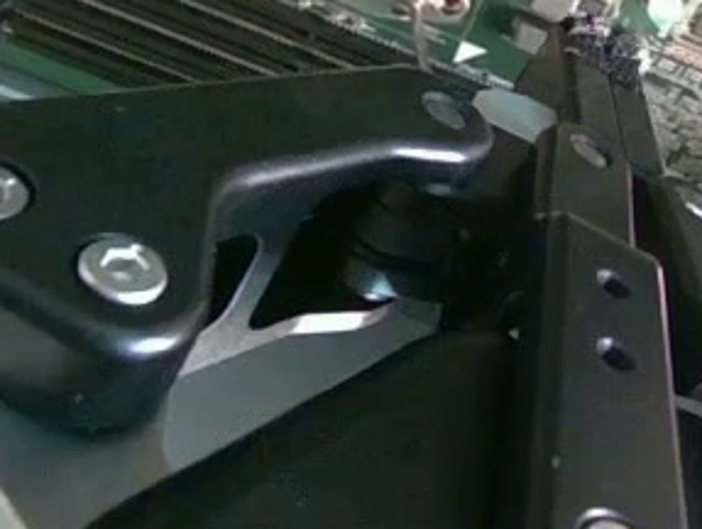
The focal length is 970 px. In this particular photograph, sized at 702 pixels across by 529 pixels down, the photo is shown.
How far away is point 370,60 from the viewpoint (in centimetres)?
23.6

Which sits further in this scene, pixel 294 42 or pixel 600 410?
pixel 294 42

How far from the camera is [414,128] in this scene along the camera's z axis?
0.107 meters

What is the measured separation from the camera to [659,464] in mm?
73

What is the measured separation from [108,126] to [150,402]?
27mm

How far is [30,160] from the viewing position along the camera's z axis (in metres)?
0.083

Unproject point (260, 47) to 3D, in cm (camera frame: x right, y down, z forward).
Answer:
(-2.2, -5.3, 24.0)

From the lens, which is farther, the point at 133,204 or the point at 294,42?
the point at 294,42

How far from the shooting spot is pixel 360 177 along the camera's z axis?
10.3 centimetres

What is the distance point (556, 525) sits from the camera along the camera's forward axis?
66 mm

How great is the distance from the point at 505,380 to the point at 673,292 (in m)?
0.032

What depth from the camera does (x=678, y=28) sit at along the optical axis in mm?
217

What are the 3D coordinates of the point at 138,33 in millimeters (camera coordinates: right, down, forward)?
(-52, -57, 244)

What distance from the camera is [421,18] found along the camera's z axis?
0.749ft

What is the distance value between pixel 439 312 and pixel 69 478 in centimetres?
5.2

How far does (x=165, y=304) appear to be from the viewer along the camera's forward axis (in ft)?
0.247

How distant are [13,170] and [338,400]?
0.032 m

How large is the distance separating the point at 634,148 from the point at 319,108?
51 millimetres

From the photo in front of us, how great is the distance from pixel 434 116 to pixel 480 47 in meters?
0.127

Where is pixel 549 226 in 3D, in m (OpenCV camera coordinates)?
(0.020, -0.004, 0.099)
